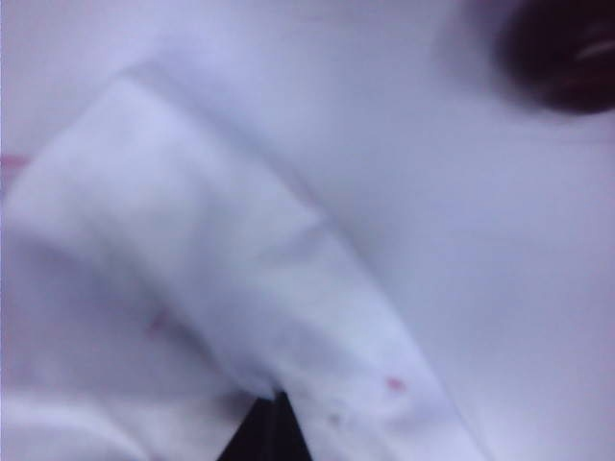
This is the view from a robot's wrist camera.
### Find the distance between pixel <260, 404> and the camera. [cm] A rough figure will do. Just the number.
9

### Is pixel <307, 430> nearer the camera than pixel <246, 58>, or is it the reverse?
pixel <246, 58>

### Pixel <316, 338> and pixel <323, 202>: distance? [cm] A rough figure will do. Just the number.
3

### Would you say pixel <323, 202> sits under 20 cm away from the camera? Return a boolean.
True

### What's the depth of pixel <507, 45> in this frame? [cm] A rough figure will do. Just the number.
9

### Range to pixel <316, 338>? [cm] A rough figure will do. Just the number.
11

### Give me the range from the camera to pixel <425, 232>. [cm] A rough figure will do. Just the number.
10

